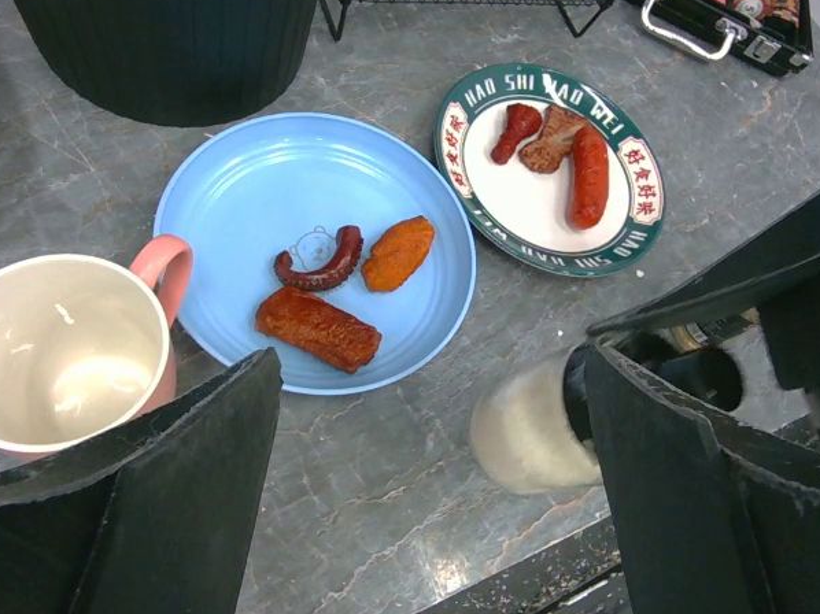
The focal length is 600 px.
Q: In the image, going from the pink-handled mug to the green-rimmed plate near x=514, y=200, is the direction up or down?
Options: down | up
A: up
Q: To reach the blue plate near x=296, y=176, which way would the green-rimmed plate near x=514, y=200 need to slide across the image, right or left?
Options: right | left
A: left
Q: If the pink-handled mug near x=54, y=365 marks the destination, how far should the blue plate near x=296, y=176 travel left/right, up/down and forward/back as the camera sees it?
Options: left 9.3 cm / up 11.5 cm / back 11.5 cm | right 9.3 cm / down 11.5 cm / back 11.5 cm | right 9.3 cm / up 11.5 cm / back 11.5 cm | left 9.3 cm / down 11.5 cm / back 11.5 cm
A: left 9.3 cm / down 11.5 cm / back 11.5 cm
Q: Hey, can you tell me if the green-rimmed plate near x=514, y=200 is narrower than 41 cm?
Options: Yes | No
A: Yes
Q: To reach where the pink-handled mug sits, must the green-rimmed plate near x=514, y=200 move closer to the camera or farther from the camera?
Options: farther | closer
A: closer
